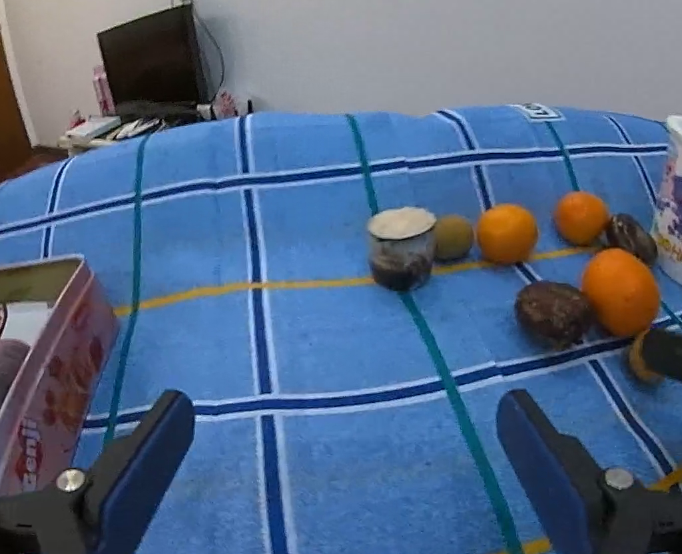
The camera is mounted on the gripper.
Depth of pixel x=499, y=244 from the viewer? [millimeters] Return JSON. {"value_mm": 223}
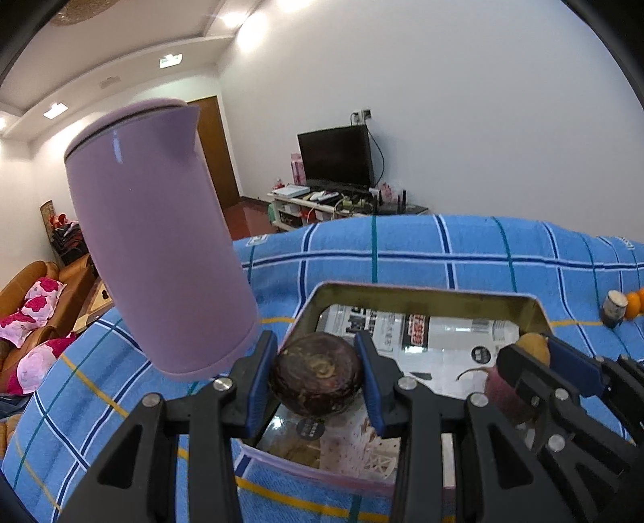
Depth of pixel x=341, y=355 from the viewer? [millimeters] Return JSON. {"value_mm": 100}
